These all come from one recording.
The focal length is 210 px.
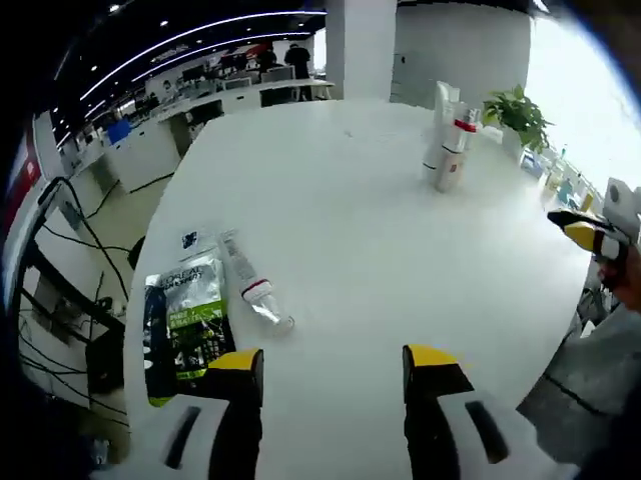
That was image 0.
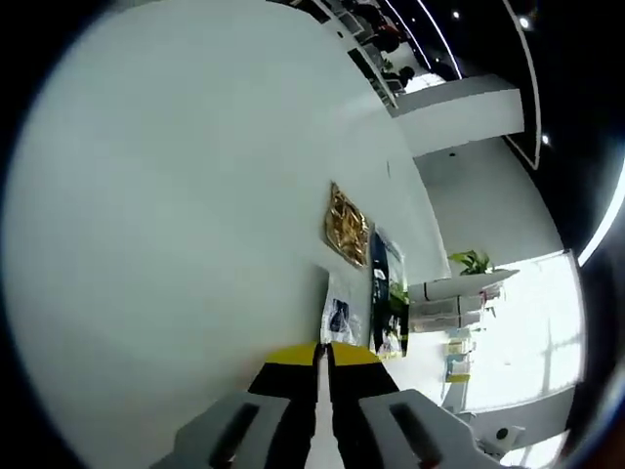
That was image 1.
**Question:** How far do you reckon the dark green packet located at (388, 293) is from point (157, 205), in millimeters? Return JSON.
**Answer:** {"result_mm": 225}

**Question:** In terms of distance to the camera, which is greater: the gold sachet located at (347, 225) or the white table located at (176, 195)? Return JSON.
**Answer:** {"result": "gold sachet"}

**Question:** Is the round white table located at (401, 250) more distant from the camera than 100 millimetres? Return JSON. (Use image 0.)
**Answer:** {"result": true}

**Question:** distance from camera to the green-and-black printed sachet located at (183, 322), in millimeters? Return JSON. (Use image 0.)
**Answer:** {"result_mm": 164}

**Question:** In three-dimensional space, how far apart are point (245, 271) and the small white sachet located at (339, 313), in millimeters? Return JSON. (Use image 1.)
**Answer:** {"result_mm": 78}

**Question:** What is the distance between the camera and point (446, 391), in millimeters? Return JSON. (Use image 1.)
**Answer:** {"result_mm": 826}

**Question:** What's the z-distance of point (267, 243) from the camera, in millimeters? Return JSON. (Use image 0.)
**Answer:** {"result_mm": 236}

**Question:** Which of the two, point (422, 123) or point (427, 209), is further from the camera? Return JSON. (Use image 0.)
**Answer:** {"result": "point (422, 123)"}

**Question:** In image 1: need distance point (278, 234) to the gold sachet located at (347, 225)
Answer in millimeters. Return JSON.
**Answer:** {"result_mm": 80}

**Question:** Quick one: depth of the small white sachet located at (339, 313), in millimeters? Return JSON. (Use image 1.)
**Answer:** {"result_mm": 144}

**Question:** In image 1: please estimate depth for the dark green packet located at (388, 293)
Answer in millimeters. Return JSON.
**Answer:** {"result_mm": 222}

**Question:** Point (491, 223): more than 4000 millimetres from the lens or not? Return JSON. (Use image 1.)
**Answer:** {"result": false}

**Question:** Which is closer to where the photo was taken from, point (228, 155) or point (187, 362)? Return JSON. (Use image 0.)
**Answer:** {"result": "point (187, 362)"}

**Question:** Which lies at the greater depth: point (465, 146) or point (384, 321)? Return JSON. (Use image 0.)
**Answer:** {"result": "point (465, 146)"}

